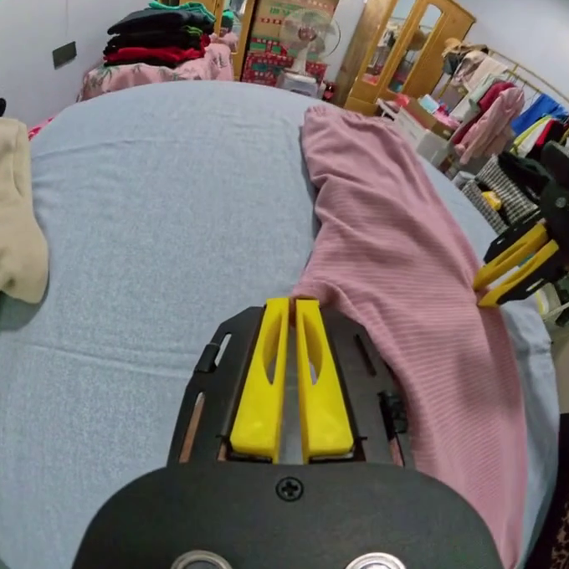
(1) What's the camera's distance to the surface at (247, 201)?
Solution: Roughly 24.3 cm from the viewpoint.
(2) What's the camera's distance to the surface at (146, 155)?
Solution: Roughly 25.3 cm from the viewpoint.
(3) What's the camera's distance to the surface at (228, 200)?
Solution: Roughly 23.9 cm from the viewpoint.
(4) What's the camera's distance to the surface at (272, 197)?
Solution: Roughly 25.5 cm from the viewpoint.
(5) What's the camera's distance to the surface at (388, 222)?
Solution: Roughly 24.6 cm from the viewpoint.
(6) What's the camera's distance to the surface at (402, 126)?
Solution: Roughly 178.0 cm from the viewpoint.
